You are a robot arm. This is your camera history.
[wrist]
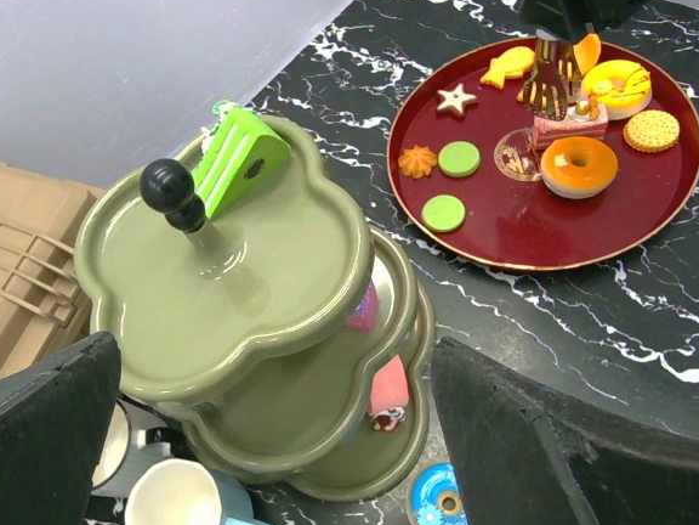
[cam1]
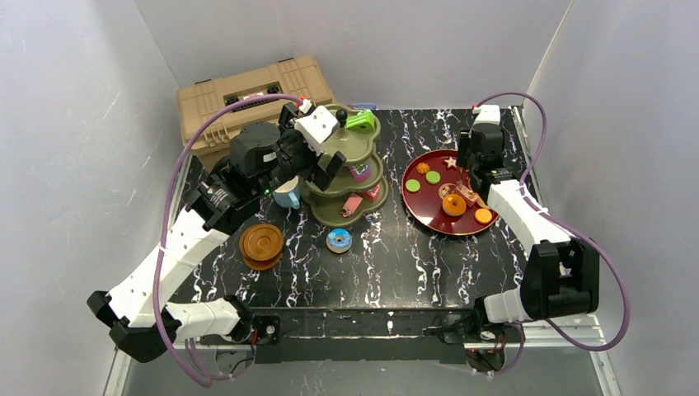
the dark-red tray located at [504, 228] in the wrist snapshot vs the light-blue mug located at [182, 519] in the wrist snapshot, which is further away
The dark-red tray.
